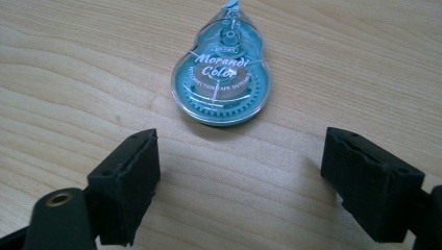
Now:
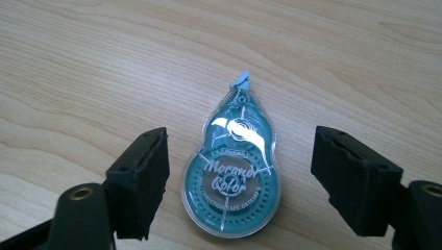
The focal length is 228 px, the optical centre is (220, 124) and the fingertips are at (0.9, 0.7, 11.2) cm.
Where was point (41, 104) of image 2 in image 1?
[32, 30]
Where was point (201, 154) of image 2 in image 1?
[192, 52]
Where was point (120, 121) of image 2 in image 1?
[112, 43]
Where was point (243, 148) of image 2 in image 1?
[233, 47]
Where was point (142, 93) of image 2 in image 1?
[135, 23]
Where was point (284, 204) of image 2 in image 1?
[275, 105]
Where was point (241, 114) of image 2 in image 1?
[231, 25]
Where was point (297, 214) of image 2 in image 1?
[289, 112]
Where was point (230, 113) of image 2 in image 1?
[221, 26]
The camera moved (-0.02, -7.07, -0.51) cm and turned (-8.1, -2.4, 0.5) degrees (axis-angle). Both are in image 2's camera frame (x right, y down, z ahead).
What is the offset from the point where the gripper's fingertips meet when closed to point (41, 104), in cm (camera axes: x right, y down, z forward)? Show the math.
Same point in image 1: (32, 30)
Lens distortion: small
With the camera's turn undone = (32, 30) rotated by (8.1, 2.4, -0.5) degrees = (34, -4)
Parallax in y = -4 - 104 = -108 px
Pixels from centre = -4 - 124 = -128 px
Depth = (focal length * move down - pixels from centre * move ahead) / parallax = (228 * (-7.07) - (-128) * (-0.51)) / (-108) = (-1611.96 - 65.28) / (-108) = -1677.24 / (-108) = 15.5 cm
Right of the camera: about -12.4 cm
Down from the camera: about -1.4 cm
Offset = (right, down, depth) - fingertips = (-12.4, -1.4, 15.5) - (0.9, 0.7, 11.2) = (-13.3, -2.1, 4.3) cm
Is that point where the fingertips would close? no
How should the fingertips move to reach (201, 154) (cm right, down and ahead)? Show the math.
Same point in image 1: (192, 52)
Lens distortion: small
With the camera's turn undone = (192, 52) rotated by (8.1, 2.4, -0.5) degrees = (200, 15)
Parallax in y = 15 - 154 = -139 px
Pixels from centre = 15 - 124 = -109 px
Depth = (focal length * move down - pixels from centre * move ahead) / parallax = (228 * (-7.07) - (-109) * (-0.51)) / (-139) = (-1611.96 - 55.59) / (-139) = -1667.55 / (-139) = 12.0 cm
Right of the camera = (x - centre x) * depth / focal length = (201 - 220) * 12.0 / 228 = -1.0 cm
Down from the camera = (y - centre y) * depth / focal length = (154 - 124) * 12.0 / 228 = 1.6 cm
Offset = (right, down, depth) - fingertips = (-1.0, 1.6, 12.0) - (0.9, 0.7, 11.2) = (-1.9, 0.9, 0.8) cm
Is that point where the fingertips would close? maybe
